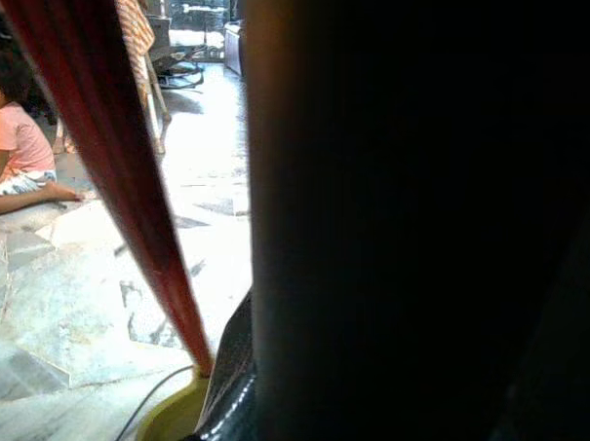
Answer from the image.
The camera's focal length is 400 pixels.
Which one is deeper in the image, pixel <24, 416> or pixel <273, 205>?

pixel <24, 416>

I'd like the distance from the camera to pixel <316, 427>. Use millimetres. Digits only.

60

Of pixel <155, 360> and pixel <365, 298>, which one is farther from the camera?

pixel <155, 360>

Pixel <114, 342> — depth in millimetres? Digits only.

1009

